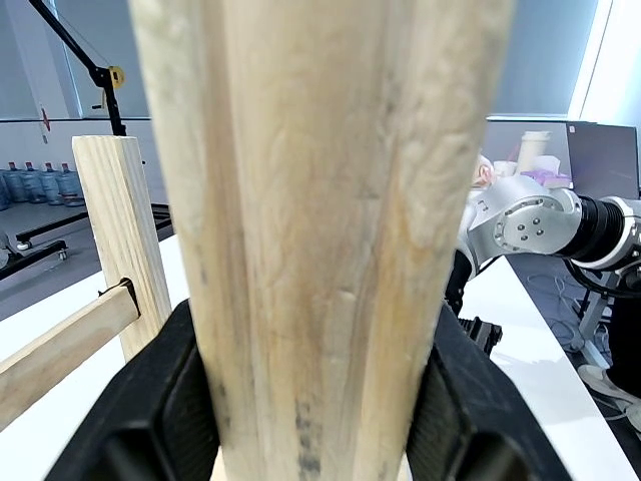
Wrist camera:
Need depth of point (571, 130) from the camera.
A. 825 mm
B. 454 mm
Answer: A
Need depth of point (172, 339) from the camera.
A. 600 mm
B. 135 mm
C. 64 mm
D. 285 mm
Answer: C
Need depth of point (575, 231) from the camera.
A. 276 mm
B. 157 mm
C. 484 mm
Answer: A
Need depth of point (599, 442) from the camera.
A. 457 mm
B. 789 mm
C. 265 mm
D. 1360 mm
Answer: C
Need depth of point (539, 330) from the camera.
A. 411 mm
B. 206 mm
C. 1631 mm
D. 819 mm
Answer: A
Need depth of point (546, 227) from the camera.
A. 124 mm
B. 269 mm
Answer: B
